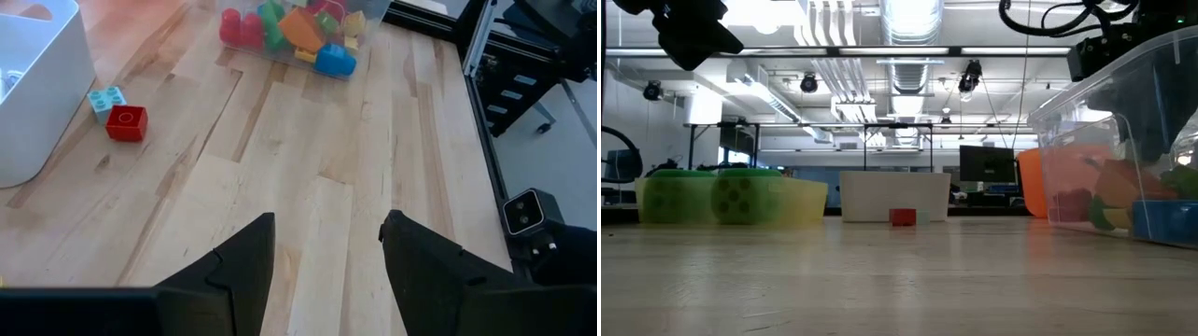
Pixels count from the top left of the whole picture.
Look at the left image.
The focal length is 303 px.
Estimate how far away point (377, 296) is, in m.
0.279
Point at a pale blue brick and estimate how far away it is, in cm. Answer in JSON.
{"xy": [106, 98], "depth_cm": 32.5}
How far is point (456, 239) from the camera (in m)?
0.335
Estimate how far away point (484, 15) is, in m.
0.546
